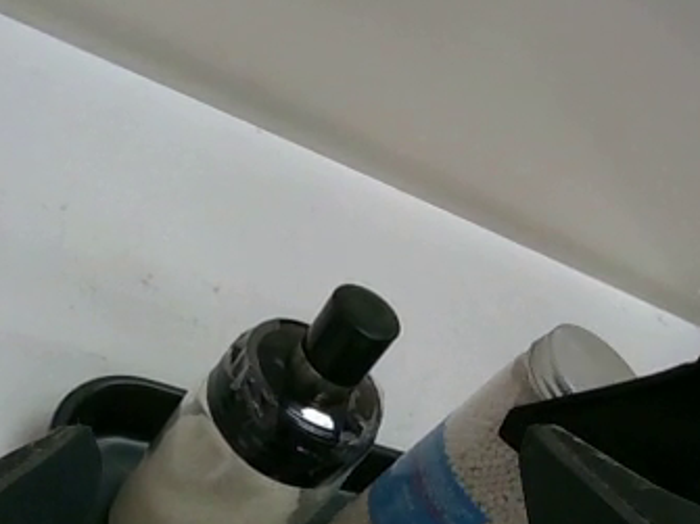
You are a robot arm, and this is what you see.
The held white cylinder located at [444, 508] is on the left or the right of the end effector? right
Checking alignment with the black-capped bottle located at [274, 447]: does the arm go left or right? left
